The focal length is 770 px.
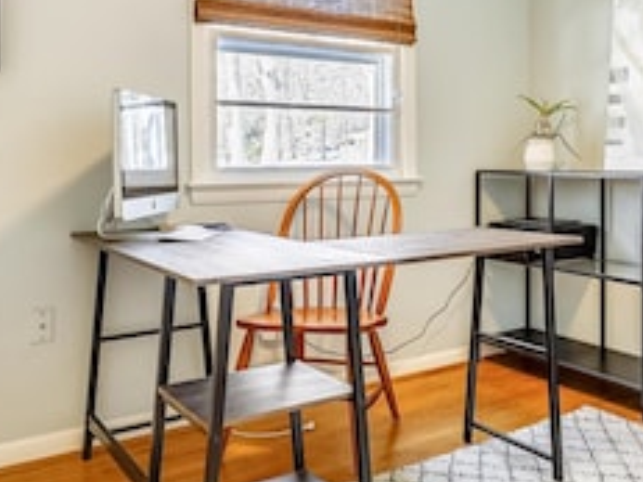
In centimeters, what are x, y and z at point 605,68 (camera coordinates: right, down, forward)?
(130, -79, 329)

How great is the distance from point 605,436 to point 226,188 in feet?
5.47

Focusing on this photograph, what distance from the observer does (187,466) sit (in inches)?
105

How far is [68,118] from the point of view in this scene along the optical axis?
2.73 m

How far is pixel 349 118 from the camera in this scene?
3354 mm

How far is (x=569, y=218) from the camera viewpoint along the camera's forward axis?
11.6 ft

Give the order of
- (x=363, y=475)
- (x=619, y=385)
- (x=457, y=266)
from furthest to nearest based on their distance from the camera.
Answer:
(x=457, y=266) → (x=619, y=385) → (x=363, y=475)

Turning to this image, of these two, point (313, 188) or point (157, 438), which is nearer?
point (157, 438)

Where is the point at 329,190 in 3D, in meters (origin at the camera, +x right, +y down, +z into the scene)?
(0.06, -0.22, 3.22)

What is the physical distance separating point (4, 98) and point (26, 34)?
8.7 inches

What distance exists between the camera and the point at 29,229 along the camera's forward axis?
8.94ft

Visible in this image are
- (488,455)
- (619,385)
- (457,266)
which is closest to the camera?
(488,455)

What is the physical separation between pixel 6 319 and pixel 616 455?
2043 mm

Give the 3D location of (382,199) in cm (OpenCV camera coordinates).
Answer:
(29, -19, 333)

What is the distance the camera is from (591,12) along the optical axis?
3358 mm

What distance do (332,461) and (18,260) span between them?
3.99 ft

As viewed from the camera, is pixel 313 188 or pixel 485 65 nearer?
pixel 313 188

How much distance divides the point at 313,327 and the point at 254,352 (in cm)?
48

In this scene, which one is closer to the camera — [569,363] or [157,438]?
[157,438]

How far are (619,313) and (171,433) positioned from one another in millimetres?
1938

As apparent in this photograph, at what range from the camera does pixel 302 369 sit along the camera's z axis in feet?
7.10

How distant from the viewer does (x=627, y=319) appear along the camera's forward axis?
10.9ft

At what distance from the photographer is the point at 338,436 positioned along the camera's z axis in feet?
9.43
